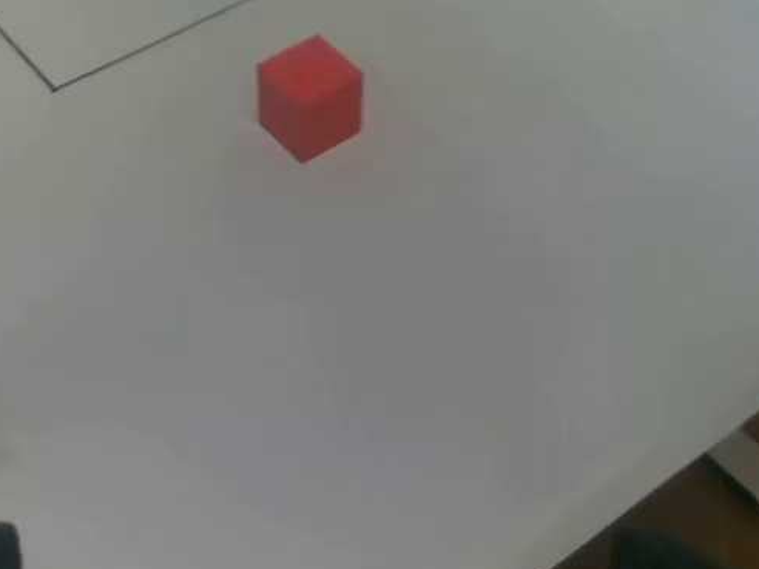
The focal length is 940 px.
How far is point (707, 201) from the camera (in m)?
0.445
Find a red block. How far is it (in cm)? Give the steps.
Position in the image: (309, 84)
Endpoints: (263, 123), (360, 71)
Size in pixels = √((360 − 263)² + (123 − 71)²) = 110 px
Real size ≈ 5.8 cm
Distance = focal length × real size ÷ size in pixels = 940 × 5.8 ÷ 110 = 49.6 cm
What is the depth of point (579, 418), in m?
0.382
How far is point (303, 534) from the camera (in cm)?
36.0
